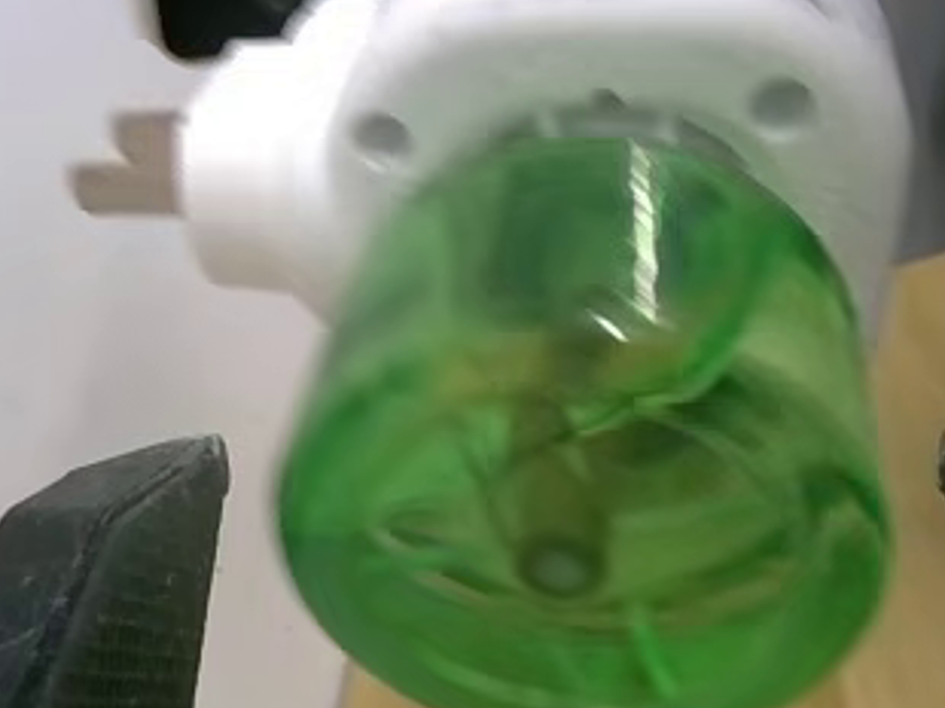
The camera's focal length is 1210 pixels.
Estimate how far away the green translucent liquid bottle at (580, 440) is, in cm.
8.8
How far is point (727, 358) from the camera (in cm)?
8.5
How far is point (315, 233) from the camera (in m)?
0.12
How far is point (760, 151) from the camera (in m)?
0.11
